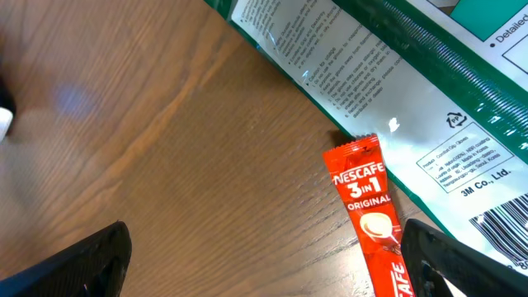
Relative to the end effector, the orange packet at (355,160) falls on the right.
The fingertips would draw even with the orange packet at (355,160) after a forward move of 7.0 cm.
